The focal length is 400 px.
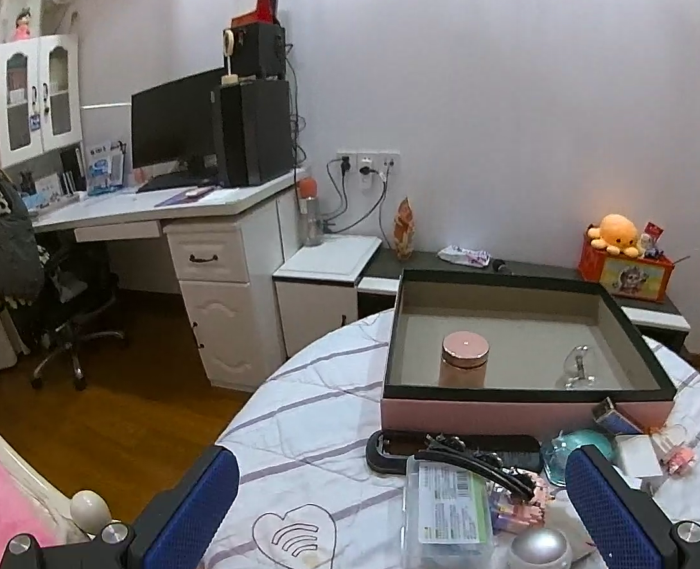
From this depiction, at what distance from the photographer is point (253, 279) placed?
126.5 cm

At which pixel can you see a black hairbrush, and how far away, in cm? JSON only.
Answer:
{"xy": [453, 451], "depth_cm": 26.6}

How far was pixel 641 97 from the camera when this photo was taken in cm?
105.7

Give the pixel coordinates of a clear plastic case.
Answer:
(449,518)

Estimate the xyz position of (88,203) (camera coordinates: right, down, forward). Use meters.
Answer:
(-1.315, -0.440, 1.641)

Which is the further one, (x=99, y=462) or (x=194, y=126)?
(x=194, y=126)

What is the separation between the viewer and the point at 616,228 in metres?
1.123

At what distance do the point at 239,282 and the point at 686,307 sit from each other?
72.32 inches

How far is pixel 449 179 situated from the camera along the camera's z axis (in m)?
1.439

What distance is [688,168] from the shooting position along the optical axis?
42.68 inches

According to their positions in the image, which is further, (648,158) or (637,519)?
(648,158)

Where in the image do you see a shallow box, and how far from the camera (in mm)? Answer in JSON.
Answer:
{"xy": [526, 405], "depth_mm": 297}

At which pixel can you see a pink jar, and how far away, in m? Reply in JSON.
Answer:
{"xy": [465, 359], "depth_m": 0.344}

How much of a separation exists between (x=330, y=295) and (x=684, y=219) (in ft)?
4.767

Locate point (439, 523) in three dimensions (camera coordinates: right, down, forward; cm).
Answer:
(5.5, 15.4, 21.9)

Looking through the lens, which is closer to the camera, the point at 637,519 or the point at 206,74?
the point at 637,519

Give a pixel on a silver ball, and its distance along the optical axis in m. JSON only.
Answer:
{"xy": [539, 556], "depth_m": 0.183}

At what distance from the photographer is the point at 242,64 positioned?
1.173 m

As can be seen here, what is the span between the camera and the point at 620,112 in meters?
1.113

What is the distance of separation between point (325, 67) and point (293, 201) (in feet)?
1.815

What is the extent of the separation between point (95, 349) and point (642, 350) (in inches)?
88.13

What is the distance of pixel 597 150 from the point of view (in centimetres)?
120.6
